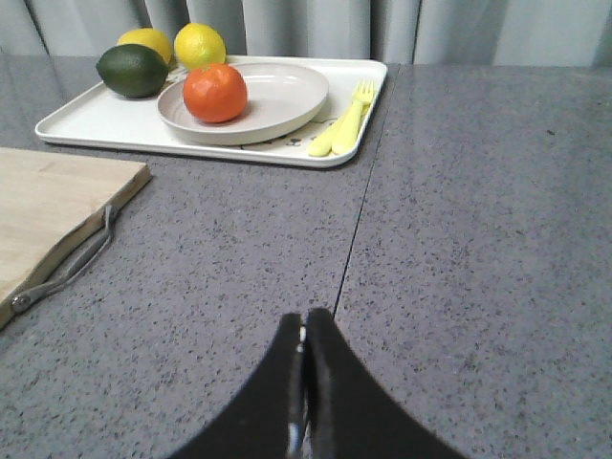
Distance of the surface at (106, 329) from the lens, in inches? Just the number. 12.4
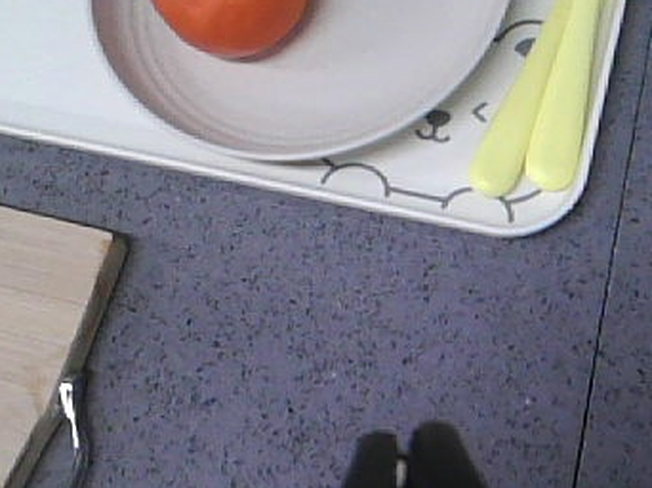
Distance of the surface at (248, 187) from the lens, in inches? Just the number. 17.0
